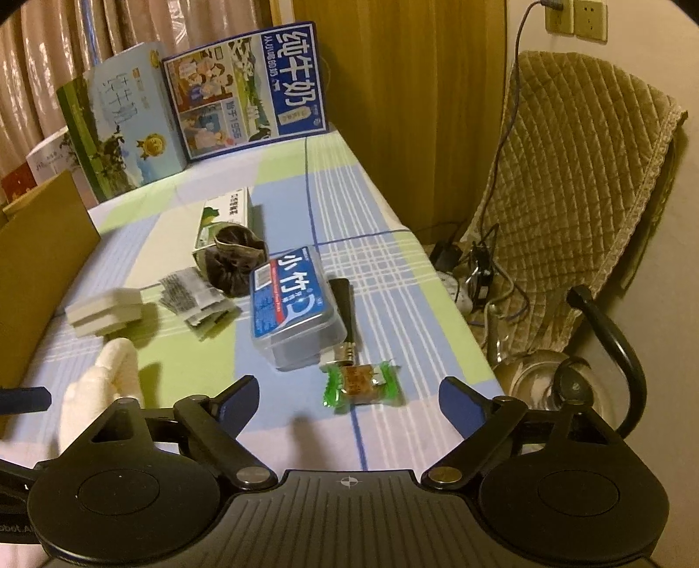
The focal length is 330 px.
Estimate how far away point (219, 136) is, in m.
0.53
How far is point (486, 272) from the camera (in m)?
0.59
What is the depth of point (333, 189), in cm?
38.8
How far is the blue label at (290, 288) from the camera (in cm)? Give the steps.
True span: about 4.9 cm
Endpoints: (251, 303), (317, 278)
Span in the image = sqrt((317 - 251)^2 + (303 - 278)^2) = 71 px
Distance = focal length * true span / span in the image = 330 * 4.9 / 71 = 22.8 cm
